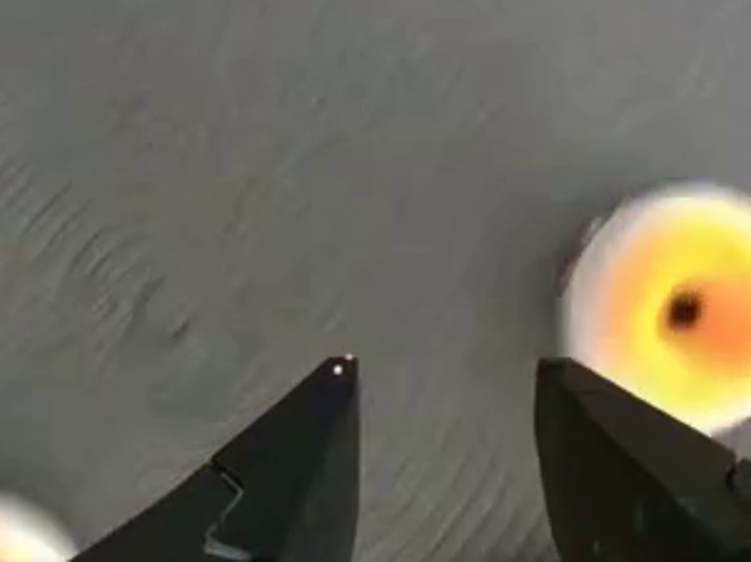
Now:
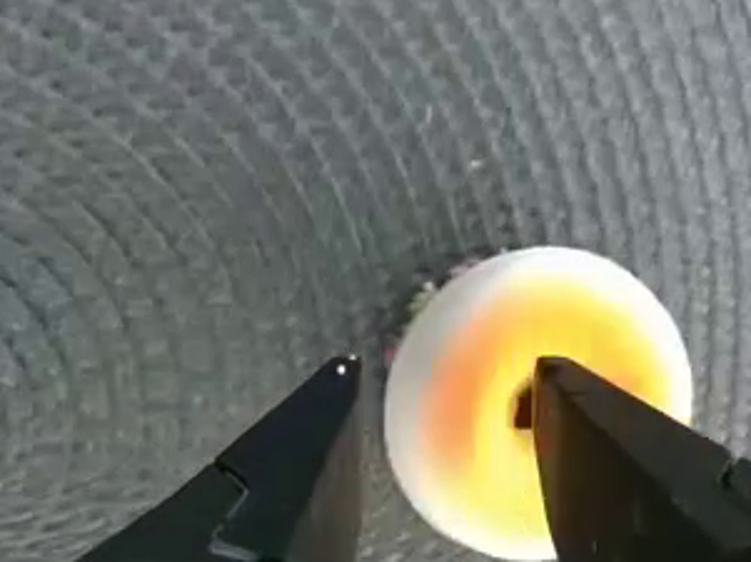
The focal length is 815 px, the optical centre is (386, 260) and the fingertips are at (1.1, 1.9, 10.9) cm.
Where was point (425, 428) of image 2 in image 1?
[594, 336]
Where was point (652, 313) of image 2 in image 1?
out of view
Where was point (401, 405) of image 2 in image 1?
[578, 316]
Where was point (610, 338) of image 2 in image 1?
[736, 262]
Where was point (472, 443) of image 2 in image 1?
[632, 347]
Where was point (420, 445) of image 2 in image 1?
[593, 348]
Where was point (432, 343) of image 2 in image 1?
[596, 270]
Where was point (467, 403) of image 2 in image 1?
[625, 317]
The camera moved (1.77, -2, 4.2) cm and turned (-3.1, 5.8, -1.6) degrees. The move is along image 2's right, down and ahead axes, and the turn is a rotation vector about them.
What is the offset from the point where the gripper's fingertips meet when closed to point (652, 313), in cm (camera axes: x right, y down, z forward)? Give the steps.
Same point in image 1: out of view, so can't triangulate
Depth ≈ 12.3 cm
Right of the camera = (x - centre x) * depth / focal length = (652 - 386) * 12.3 / 815 = 4.0 cm
Down from the camera = (y - centre y) * depth / focal length = (313 - 260) * 12.3 / 815 = 0.8 cm
Offset = (right, down, depth) - fingertips = (4.0, 0.8, 12.3) - (1.1, 1.9, 10.9) = (2.9, -1.1, 1.4) cm
Between the fingers? no
